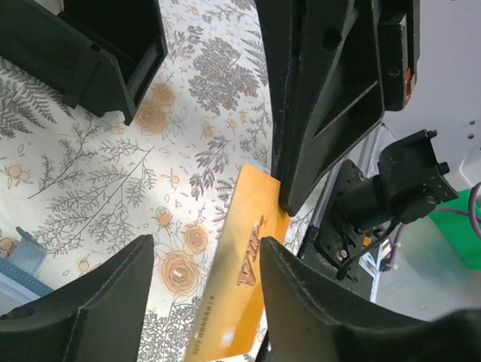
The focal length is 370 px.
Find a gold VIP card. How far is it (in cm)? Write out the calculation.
Location: (232, 306)
Endpoints: (216, 358), (270, 176)
Apparent size = sqrt((270 - 216)^2 + (358 - 176)^2) = 190 px
True size ≈ 8.3 cm
Distance from the camera = focal length * true size / apparent size = 370 * 8.3 / 190 = 16.2 cm
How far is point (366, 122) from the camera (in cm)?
19.6
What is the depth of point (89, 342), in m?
0.08
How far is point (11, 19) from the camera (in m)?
0.29
